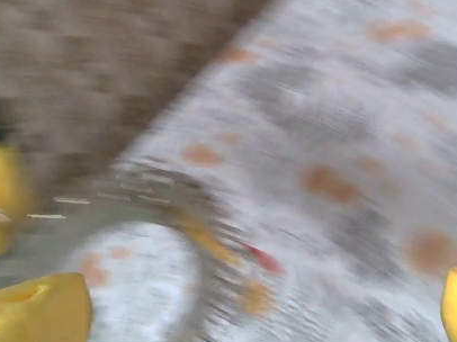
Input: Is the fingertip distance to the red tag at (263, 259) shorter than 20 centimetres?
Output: No
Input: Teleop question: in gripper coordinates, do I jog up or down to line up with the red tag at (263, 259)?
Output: Down
